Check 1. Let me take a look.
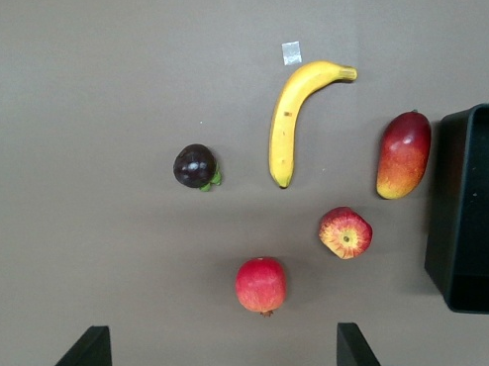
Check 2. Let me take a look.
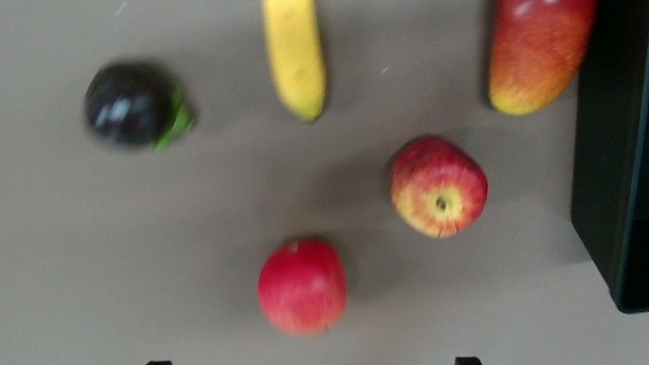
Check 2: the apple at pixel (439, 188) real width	77 mm
